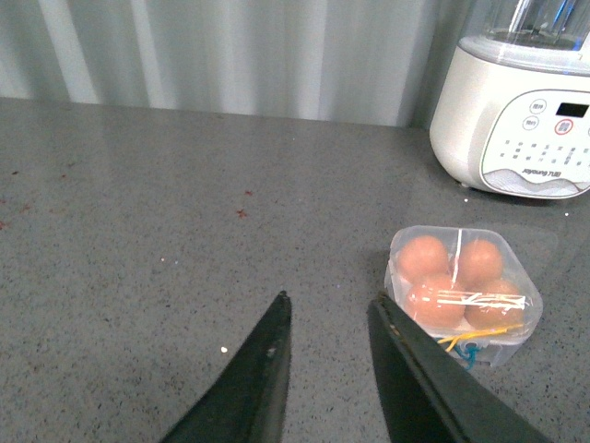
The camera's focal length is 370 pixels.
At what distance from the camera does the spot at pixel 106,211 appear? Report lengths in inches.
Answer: 17
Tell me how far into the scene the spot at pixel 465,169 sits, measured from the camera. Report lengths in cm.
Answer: 48
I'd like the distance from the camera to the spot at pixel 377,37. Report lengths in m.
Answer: 0.62
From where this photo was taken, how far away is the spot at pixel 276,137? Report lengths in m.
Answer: 0.64
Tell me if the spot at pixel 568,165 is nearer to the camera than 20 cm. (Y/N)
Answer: N
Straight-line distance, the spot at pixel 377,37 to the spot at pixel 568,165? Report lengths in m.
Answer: 0.36
